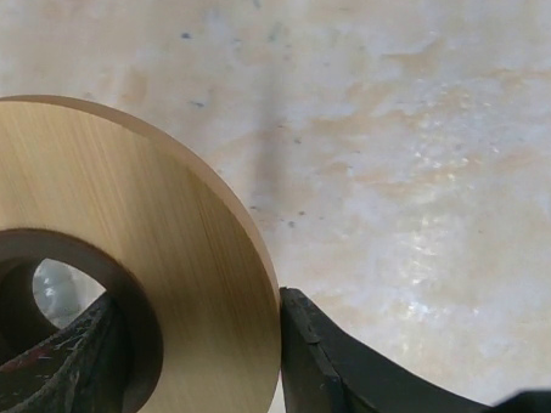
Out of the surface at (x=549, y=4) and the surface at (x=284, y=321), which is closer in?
surface at (x=284, y=321)
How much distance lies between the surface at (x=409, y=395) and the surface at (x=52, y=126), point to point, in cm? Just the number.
8.7
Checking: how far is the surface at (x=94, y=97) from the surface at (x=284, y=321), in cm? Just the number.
19.3
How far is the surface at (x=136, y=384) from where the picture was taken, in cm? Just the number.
13.0
